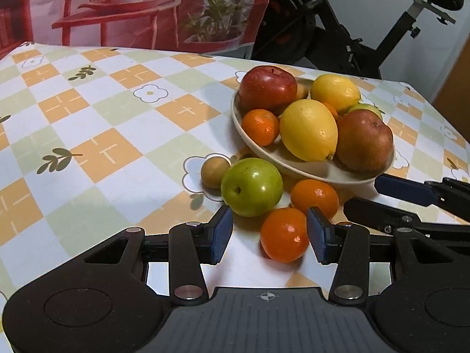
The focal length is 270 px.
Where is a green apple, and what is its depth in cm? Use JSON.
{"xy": [252, 191], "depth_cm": 18.6}
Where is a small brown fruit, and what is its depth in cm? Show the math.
Pixel: (215, 173)
Edges: (206, 187), (220, 156)
Size in pixels = sqrt((220 - 206)**2 + (187 - 156)**2) = 34 px
True size ~ 2.8 cm
Depth = focal length * true size / size in pixels = 270 * 2.8 / 34 = 22.2 cm
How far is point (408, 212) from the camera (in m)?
0.155
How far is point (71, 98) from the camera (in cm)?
25.8
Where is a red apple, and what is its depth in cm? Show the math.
Pixel: (268, 87)
Edges: (238, 90), (297, 91)
Size in pixels = sqrt((297 - 238)**2 + (91 - 90)**2) = 59 px
True size ~ 6.3 cm
Depth = focal length * true size / size in pixels = 270 * 6.3 / 59 = 28.8 cm
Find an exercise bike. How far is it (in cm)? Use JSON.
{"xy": [329, 17], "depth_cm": 114.5}
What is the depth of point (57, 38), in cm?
53.1
